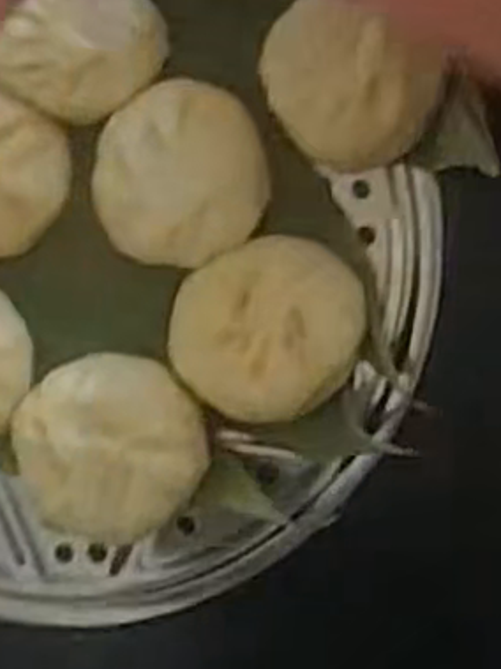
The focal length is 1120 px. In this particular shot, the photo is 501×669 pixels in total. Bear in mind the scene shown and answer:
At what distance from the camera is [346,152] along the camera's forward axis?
440mm

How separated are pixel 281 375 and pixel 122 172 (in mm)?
101

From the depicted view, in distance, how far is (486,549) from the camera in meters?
0.56

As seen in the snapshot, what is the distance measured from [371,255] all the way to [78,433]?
13.7cm

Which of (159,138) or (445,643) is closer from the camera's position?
(159,138)

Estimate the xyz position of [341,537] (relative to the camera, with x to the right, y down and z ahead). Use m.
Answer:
(0.048, 0.103, 0.595)

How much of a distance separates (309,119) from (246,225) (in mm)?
51

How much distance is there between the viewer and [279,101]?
1.429ft

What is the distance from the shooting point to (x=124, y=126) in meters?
0.44

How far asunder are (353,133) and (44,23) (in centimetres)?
12.7

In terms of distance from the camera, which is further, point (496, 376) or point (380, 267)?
point (496, 376)

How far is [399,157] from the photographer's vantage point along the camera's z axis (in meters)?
0.45

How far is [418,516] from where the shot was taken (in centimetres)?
57.8

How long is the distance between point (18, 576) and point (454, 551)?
0.21m

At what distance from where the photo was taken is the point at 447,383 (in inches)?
22.40

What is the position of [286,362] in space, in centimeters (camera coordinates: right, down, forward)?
(1.4, 1.1, 44.3)

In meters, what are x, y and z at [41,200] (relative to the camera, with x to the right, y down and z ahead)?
(-0.085, -0.055, 0.467)

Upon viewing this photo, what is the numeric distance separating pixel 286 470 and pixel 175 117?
15.4cm

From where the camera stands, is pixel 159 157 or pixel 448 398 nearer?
pixel 159 157

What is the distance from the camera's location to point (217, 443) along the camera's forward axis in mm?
486

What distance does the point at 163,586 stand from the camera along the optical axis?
0.50 metres
